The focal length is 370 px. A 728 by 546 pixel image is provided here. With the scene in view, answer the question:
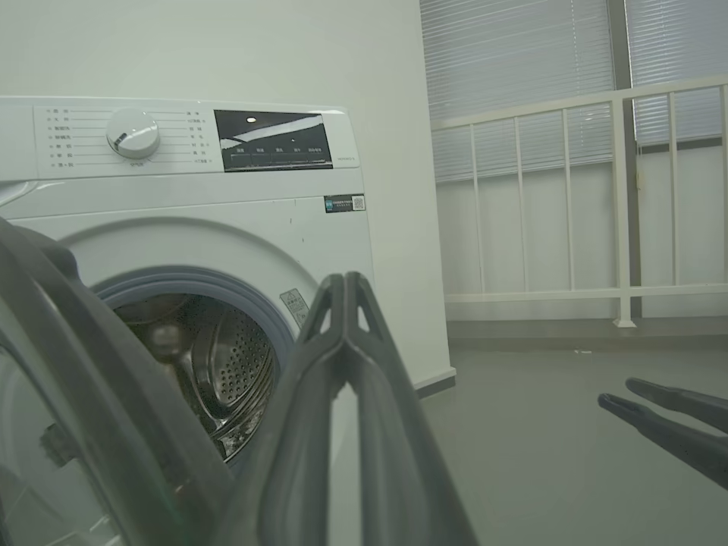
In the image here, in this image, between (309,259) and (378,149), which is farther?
(378,149)

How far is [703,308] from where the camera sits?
1.685 m

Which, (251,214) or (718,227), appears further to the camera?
(718,227)

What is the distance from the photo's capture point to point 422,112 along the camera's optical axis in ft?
4.262

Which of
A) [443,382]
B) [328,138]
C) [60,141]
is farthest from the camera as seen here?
[443,382]

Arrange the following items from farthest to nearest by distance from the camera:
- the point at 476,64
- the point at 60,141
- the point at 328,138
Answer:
the point at 476,64 → the point at 328,138 → the point at 60,141

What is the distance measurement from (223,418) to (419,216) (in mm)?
909

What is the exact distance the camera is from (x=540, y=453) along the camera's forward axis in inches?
41.09

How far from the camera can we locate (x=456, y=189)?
1934 mm

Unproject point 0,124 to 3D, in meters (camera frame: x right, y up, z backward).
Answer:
(-0.384, 0.156, -0.360)

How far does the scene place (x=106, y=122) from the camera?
406mm

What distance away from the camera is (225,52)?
0.933m

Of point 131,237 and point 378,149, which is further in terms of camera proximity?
point 378,149

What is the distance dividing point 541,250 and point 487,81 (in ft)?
2.782

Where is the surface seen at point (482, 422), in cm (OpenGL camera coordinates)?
(37.7, -48.0, -122.2)

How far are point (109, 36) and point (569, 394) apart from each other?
5.541 ft

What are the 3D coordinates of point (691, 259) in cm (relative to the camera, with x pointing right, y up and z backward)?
(143.2, 5.8, -163.8)

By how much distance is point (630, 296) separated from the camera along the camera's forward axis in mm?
1749

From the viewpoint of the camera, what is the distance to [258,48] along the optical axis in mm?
987

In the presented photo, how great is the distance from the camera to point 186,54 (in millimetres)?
878

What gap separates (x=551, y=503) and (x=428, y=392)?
1.931 ft

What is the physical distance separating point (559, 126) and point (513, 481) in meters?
1.474

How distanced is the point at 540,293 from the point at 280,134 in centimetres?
173.6
